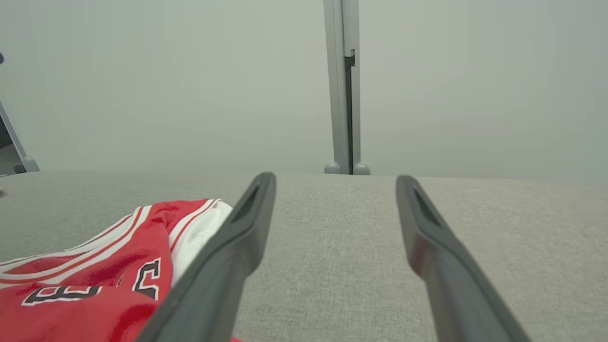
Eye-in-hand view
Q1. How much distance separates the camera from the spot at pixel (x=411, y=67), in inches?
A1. 23.0 inches

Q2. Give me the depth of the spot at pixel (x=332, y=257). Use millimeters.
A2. 272 millimeters

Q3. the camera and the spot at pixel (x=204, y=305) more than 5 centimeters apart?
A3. yes

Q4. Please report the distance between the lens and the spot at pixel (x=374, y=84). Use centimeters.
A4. 62.0 centimeters

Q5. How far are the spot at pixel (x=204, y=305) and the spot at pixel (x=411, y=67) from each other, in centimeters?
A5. 61.4 centimeters

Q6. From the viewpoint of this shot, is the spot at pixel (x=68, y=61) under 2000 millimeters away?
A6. yes

